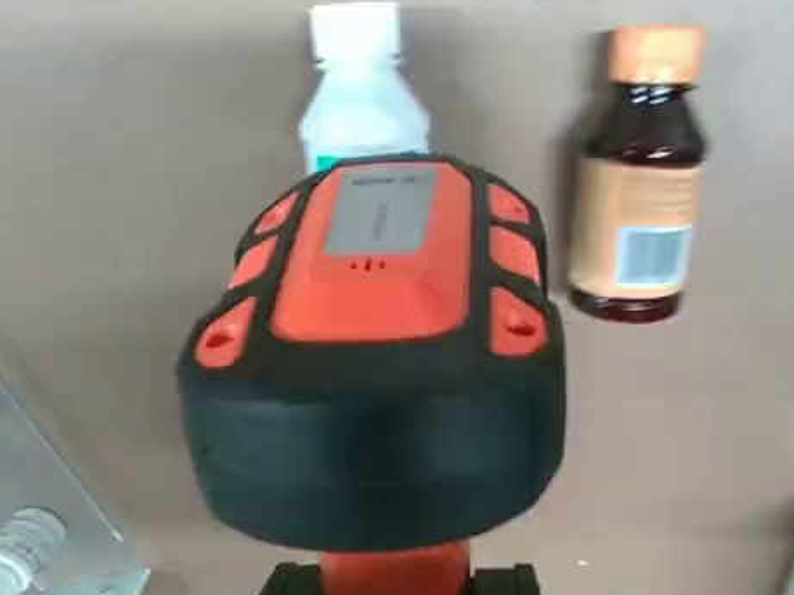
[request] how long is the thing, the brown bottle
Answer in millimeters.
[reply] 98 millimeters
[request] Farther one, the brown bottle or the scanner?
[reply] the brown bottle
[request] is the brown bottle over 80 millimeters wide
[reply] no
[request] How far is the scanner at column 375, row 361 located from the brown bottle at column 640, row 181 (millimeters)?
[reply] 170 millimeters
